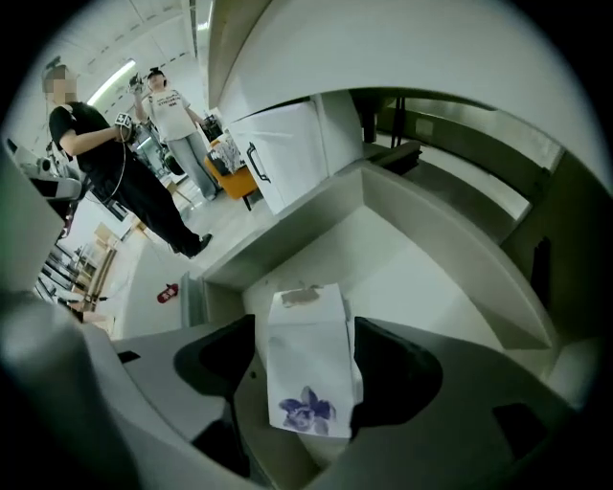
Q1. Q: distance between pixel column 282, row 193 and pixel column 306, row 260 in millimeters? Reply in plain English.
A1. Straight line: 265mm.

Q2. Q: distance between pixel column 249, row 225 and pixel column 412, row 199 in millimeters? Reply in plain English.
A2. Straight line: 1118mm.

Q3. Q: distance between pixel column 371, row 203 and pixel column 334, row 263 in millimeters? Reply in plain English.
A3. Straight line: 84mm.

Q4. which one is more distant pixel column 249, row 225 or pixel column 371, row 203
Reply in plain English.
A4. Pixel column 249, row 225 is the farther one.

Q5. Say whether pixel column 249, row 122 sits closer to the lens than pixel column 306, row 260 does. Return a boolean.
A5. false

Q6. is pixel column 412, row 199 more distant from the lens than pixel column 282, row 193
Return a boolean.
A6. false

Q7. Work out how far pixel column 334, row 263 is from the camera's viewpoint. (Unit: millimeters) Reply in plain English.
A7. Estimated at 158mm.

